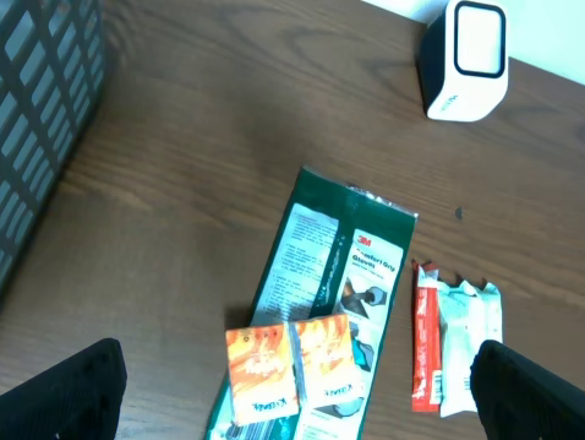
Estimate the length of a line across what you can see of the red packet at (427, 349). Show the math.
Actual span ≈ 14.7 cm
Endpoints: (427, 265), (427, 411)
Span in pixels = 411 - 265 = 146 px
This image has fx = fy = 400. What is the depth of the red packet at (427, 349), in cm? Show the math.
Depth = focal length * actual span / span in pixels = 400 * 14.7 / 146 = 40.3 cm
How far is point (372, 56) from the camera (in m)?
0.51
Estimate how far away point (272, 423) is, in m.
0.35
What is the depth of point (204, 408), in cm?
34.7
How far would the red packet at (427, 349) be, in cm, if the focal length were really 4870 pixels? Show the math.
Depth = focal length * actual span / span in pixels = 4870 * 14.7 / 146 = 490.3 cm
